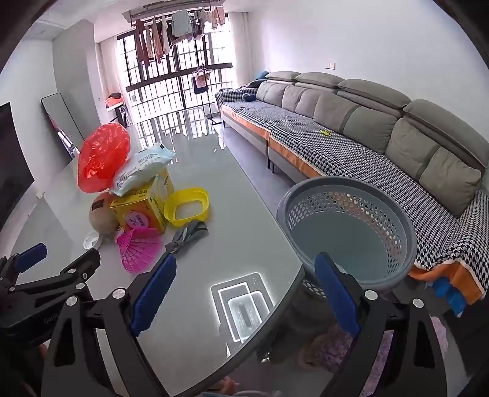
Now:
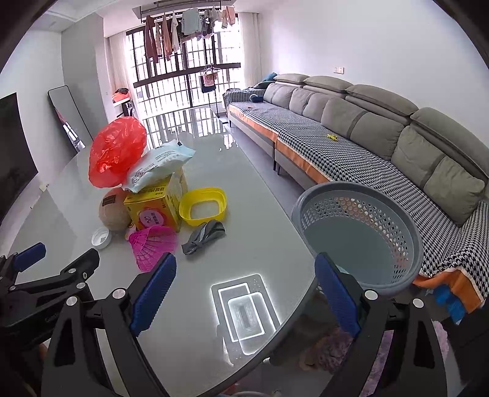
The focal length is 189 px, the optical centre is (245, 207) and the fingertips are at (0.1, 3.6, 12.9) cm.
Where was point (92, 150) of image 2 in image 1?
[80, 157]
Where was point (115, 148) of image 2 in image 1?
[100, 154]
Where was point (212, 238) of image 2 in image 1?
[194, 237]
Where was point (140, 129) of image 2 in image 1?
[122, 135]
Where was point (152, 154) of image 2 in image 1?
[136, 157]
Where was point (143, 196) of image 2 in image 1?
[127, 199]
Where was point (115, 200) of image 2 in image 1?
[103, 204]
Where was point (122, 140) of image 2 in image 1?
[107, 146]
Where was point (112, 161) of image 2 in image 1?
[98, 167]
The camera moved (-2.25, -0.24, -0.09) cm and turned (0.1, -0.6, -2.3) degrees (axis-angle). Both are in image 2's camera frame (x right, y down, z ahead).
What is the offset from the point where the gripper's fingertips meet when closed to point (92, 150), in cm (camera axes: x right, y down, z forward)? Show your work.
Match in image 1: (80, 157)
Lens distortion: too large to triangulate
Depth by eye ~ 19.8 cm
Right of the camera ~ -22.5 cm
Down from the camera ~ -8.3 cm
From the fingertips = (right, down, depth) - fingertips = (-22.5, -8.3, 19.8) - (0.1, 3.6, 12.9) = (-22.6, -11.9, 6.9) cm
Between the fingers? no
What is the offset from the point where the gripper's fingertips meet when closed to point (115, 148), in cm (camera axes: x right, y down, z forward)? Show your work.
Match in image 1: (100, 154)
Lens distortion: too large to triangulate
Depth by eye ~ 20.3 cm
Right of the camera ~ -17.8 cm
Down from the camera ~ -8.0 cm
From the fingertips = (right, down, depth) - fingertips = (-17.8, -8.0, 20.3) - (0.1, 3.6, 12.9) = (-17.9, -11.6, 7.4) cm
Between the fingers? no
